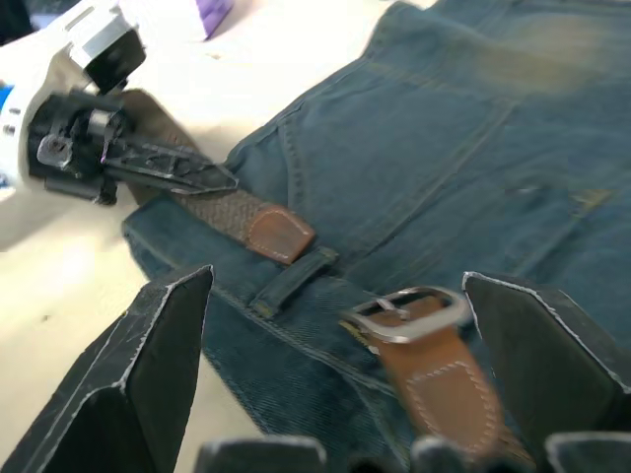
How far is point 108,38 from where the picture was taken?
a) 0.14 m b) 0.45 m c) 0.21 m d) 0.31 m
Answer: c
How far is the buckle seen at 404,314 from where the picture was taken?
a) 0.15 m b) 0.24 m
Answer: a
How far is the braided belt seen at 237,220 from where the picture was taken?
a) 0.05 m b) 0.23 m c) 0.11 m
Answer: b
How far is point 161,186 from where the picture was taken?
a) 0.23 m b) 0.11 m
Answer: a
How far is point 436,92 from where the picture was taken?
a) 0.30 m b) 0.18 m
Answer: a
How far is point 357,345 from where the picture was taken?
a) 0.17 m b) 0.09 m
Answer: a
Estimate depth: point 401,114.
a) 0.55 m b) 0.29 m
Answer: b
